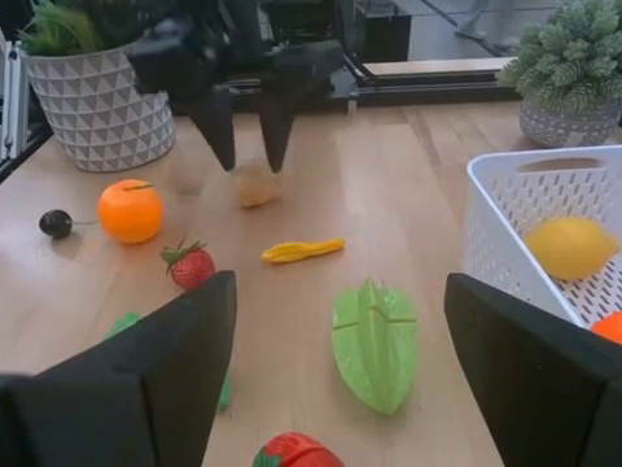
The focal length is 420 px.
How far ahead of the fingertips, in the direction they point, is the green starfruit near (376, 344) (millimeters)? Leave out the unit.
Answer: 98
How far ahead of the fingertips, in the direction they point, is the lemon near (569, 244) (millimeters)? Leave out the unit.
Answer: 164
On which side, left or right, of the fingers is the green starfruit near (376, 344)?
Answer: right
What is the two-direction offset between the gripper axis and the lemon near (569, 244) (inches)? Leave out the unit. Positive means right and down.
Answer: 6.7, 2.0
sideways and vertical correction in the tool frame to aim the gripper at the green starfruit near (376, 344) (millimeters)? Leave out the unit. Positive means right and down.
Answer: 31, 83
